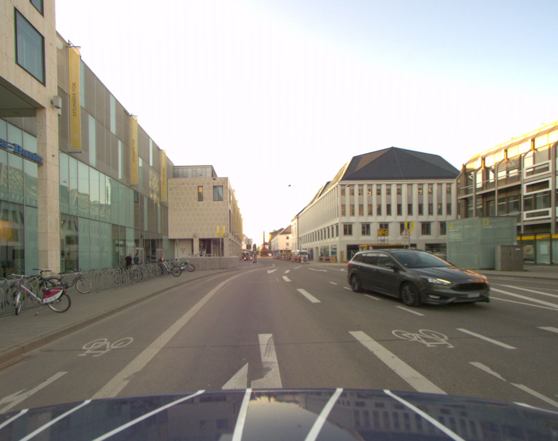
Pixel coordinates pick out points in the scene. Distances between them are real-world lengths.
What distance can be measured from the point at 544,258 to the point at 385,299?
2970 centimetres

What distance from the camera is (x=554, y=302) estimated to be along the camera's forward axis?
27.1 ft

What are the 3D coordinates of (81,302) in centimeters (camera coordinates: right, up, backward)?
(-701, -287, -846)

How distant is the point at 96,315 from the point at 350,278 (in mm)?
8108

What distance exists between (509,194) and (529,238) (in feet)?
16.0

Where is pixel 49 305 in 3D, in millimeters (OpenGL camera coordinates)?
(-5860, -2133, -5994)

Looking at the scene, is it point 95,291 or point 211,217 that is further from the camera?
point 211,217

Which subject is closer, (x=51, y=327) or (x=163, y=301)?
(x=51, y=327)

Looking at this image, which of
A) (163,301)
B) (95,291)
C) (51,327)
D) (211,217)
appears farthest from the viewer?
(211,217)

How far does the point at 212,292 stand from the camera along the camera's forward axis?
35.6 feet

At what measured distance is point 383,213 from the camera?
151 ft

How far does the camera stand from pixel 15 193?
14.2 metres

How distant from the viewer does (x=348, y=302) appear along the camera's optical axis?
327 inches

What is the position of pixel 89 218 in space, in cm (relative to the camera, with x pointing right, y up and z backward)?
(-1594, 17, -2096)

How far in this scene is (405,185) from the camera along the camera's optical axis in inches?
1845

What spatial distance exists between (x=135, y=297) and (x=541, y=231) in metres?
35.2

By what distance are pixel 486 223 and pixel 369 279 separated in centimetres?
1870

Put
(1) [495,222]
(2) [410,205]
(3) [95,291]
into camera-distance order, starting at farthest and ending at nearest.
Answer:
1. (2) [410,205]
2. (1) [495,222]
3. (3) [95,291]

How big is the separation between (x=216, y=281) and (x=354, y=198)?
1381 inches

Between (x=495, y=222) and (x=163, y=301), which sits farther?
(x=495, y=222)

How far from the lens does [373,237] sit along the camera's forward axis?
45.5 metres

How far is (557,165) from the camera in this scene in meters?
26.6

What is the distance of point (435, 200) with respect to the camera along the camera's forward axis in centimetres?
4706
